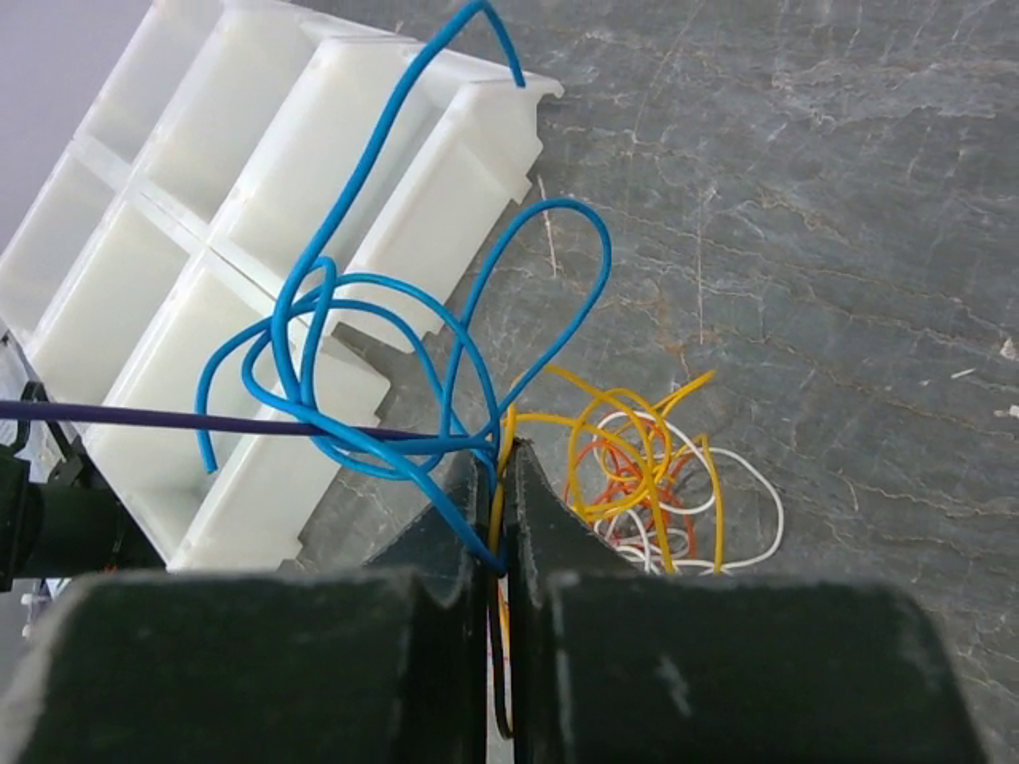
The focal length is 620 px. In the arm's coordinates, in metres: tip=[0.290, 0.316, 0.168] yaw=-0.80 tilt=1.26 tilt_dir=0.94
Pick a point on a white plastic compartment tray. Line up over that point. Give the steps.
White plastic compartment tray: at (210, 158)
Going straight down, the gripper lands at: (654, 523)
Gap right in the picture ≈ -0.284 m
Gap up in the picture ≈ 0.269 m
Picture right, in the arm's axes = (cos(yaw), sin(yaw)) = (cos(-0.80), sin(-0.80)) = (0.697, -0.717)
Picture up, in the arm's axes = (-sin(yaw), cos(yaw)) = (0.717, 0.697)
Move = gap right × picture right + gap up × picture up = -0.284 × (0.697, -0.717) + 0.269 × (0.717, 0.697) = (-0.005, 0.391) m
Goal = tip + move = (0.290, 0.316) + (-0.005, 0.391) = (0.285, 0.707) m
Distance to move = √((-0.005)² + 0.391²) = 0.391 m
Lined up to begin with (within 0.02 m)? 0.391 ≥ 0.02, so no
